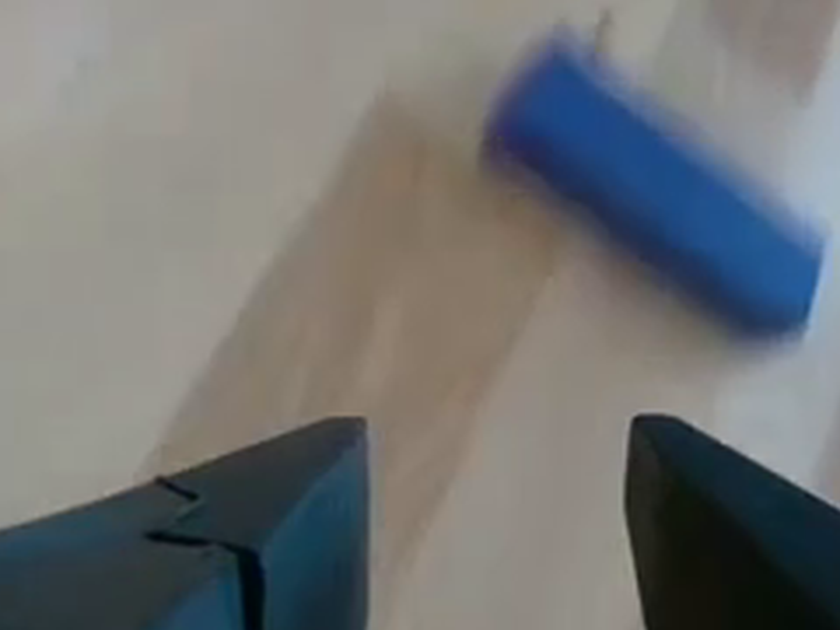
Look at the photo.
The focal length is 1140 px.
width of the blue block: 2.5 cm
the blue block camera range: 21.7 cm
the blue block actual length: 7.7 cm
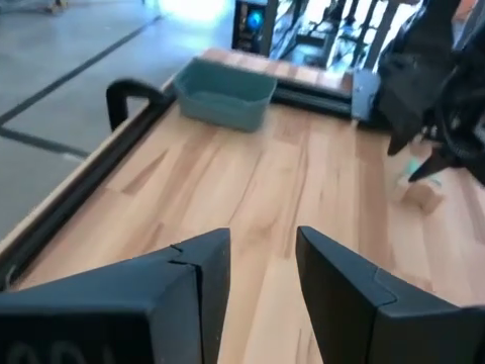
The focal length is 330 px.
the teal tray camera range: 57.4 cm
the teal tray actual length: 15.8 cm
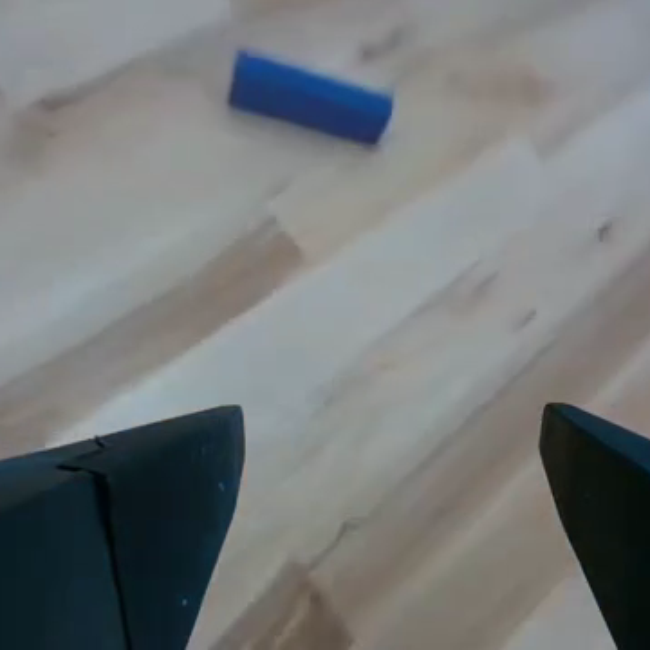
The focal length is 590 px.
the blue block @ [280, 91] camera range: 27.1 cm
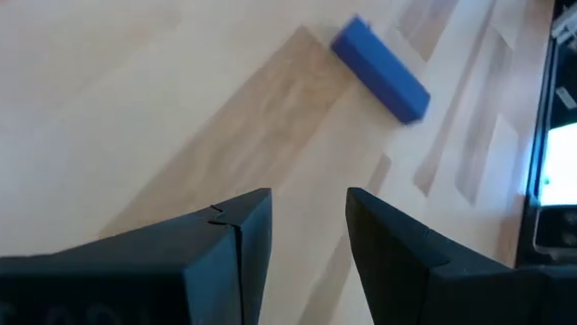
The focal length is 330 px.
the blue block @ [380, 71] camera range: 20.1 cm
